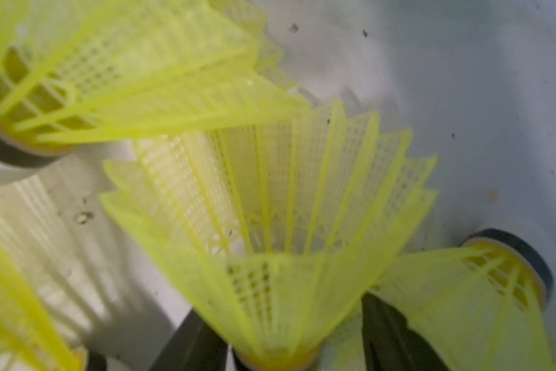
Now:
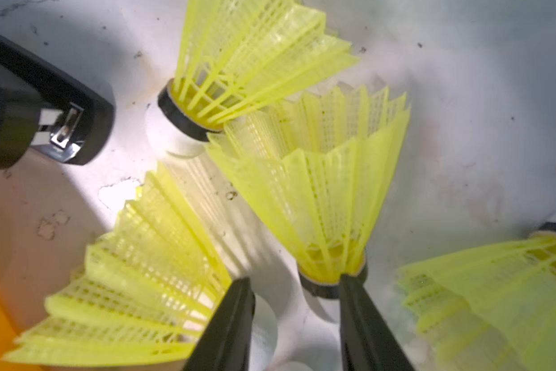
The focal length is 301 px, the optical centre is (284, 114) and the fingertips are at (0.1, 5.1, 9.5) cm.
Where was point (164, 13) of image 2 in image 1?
out of view
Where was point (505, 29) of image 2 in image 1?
[456, 29]
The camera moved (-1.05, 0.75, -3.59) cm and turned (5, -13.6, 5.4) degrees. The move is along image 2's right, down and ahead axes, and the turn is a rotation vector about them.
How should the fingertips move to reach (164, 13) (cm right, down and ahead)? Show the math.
Match in image 1: out of view, so can't triangulate
Depth ≈ 13.5 cm
Right of the camera ≈ -5.4 cm
Down from the camera ≈ -4.2 cm
Offset = (right, down, depth) − fingertips = (-5.4, -4.2, 13.5) − (0.1, 5.1, 9.5) = (-5.5, -9.3, 4.0) cm
Is that point where the fingertips would close? no
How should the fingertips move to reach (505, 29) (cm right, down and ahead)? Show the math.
Match in image 1: (456, 29)
Lens distortion: small
Without the rotation = (456, 29) rotated by (-5, 13.6, -5.4) degrees = (552, 22)
Disparity in x = 552 − 505 = 47 px
Pixels from centre = 552 − 284 = 268 px
Depth = (focal length × move right − pixels from centre × move ahead) / disparity = (301 × (-1.05) − 268 × (-3.59)) / 47 = (-316.05 − (-962.12)) / 47 = 646.07 / 47 = 13.7 cm
Right of the camera ≈ 10.1 cm
Down from the camera ≈ -3.6 cm
Offset = (right, down, depth) − fingertips = (10.1, -3.6, 13.7) − (0.1, 5.1, 9.5) = (10.0, -8.7, 4.2) cm
Is that point where the fingertips would close? no
